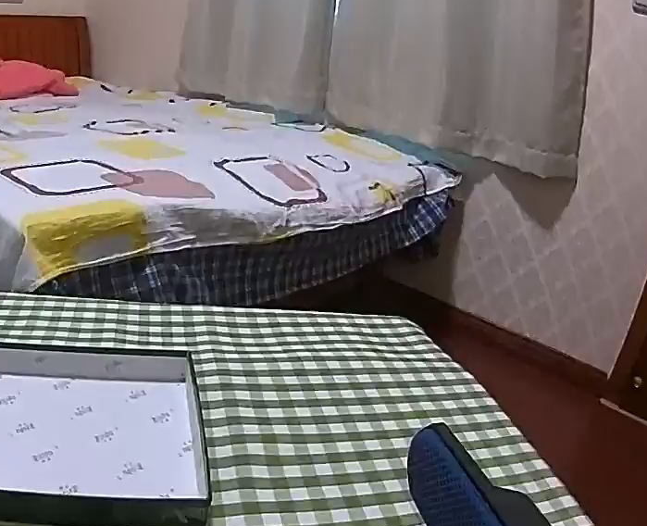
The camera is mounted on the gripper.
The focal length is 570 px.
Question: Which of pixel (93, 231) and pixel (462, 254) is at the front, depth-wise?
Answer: pixel (93, 231)

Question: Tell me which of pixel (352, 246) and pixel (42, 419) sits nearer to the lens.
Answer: pixel (42, 419)

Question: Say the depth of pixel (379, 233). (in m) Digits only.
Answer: 1.53

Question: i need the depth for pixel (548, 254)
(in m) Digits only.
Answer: 1.74

